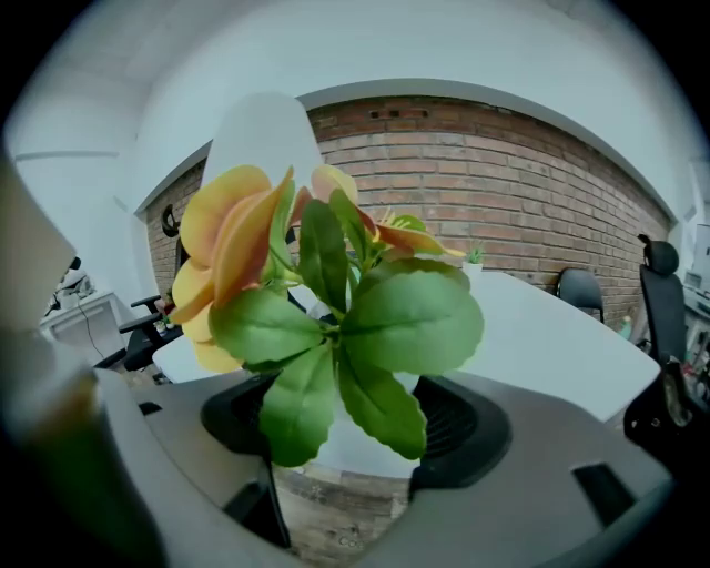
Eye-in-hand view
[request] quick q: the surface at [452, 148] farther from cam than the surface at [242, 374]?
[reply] yep
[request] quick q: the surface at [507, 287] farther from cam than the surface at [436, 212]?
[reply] nope
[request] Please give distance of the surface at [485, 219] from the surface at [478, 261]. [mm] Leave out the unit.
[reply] 202
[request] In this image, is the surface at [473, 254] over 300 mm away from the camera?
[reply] yep
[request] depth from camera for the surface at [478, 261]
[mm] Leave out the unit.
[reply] 483
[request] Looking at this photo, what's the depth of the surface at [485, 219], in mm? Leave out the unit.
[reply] 529
